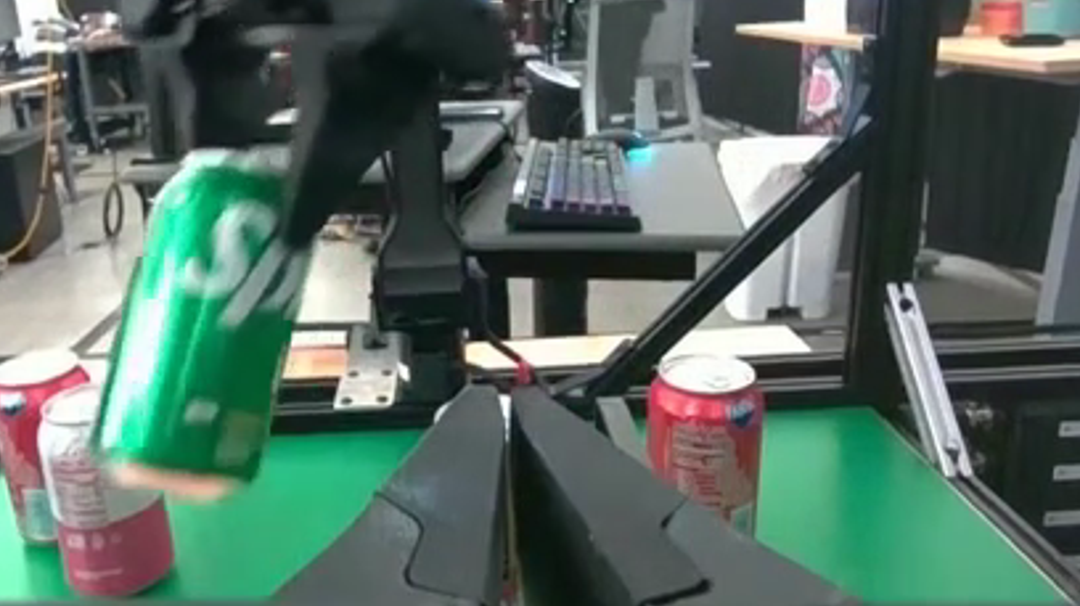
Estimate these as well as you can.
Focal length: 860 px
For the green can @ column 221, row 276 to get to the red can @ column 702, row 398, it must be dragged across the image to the right.
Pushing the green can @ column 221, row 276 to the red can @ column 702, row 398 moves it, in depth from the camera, farther
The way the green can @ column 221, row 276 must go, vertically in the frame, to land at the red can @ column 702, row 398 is down.
